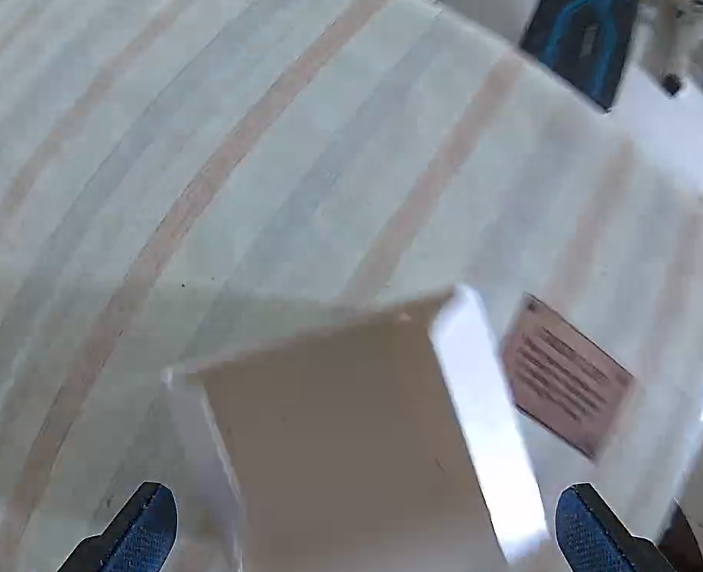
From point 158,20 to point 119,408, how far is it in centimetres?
20.0

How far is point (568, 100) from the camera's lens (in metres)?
0.24

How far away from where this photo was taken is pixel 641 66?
1.13 meters

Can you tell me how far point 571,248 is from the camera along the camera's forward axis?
21.8 centimetres

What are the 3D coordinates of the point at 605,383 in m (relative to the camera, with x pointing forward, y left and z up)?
(0.208, -0.126, -0.045)

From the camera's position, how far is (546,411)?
201mm

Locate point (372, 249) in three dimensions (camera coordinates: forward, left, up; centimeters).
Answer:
(20.3, -0.9, 1.6)

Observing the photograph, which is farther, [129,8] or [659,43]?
[659,43]

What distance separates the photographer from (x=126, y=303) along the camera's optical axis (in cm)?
18.5

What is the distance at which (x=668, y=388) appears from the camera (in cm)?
21.3

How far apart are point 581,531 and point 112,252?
0.653ft

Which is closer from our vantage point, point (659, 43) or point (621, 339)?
point (621, 339)

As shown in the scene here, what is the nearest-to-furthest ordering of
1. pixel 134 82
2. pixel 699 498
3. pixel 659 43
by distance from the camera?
pixel 134 82 < pixel 699 498 < pixel 659 43

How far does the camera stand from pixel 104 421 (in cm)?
17.5

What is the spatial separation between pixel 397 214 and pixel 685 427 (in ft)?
0.66

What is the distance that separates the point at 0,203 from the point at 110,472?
142 millimetres

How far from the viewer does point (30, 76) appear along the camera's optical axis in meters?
0.20

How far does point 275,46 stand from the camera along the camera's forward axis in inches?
8.54

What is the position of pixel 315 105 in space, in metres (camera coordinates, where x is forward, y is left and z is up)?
(0.213, 0.017, 0.086)

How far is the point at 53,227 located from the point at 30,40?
0.13 meters

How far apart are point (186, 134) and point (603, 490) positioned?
10.43 inches

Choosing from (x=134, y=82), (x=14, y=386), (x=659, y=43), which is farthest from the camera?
(x=659, y=43)
